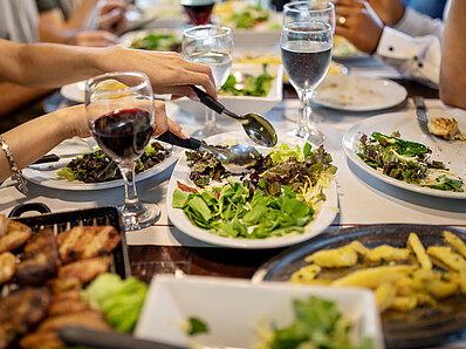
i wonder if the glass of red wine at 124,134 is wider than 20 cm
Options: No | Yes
No
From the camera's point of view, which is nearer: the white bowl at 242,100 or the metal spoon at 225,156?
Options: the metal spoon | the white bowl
the metal spoon
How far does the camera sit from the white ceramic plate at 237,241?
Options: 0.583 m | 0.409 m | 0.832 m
0.832 m
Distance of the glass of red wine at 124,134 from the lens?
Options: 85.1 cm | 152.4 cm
85.1 cm
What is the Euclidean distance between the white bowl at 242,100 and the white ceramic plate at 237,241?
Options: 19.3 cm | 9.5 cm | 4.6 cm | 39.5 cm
39.5 cm
